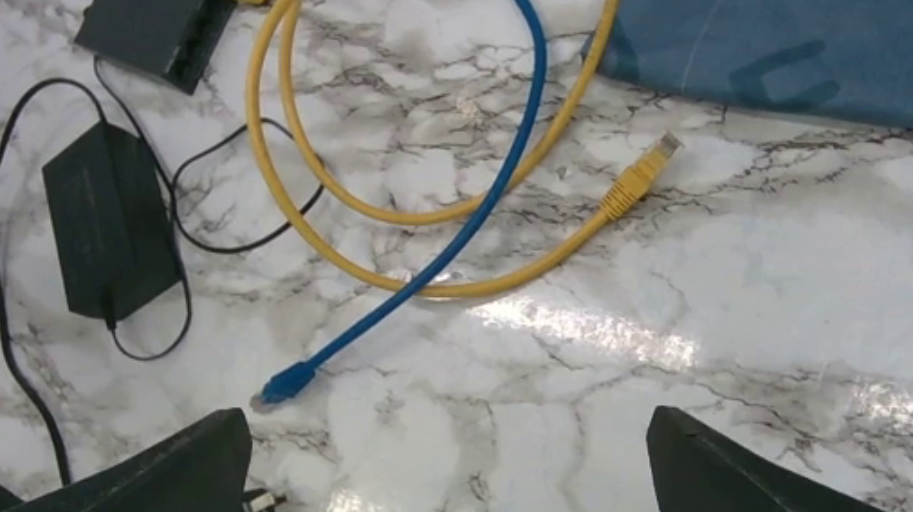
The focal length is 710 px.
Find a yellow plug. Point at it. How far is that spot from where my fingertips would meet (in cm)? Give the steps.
Where the fingertips would meet: at (445, 424), depth ≈ 14.9 cm
Yellow plug: at (636, 181), depth ≈ 30.2 cm
Ahead = object depth − fingertip depth = 30.2 − 14.9 = 15.3 cm
Right of the fingertips ≈ 7.5 cm
Down from the fingertips ≈ -8.3 cm
Total distance = √(ahead² + right² + down²) = √(15.3² + 7.5² + (-8.3)²) = 19.0 cm
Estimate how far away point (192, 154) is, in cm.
43.8
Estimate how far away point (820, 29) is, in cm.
28.6
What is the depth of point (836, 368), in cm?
27.2
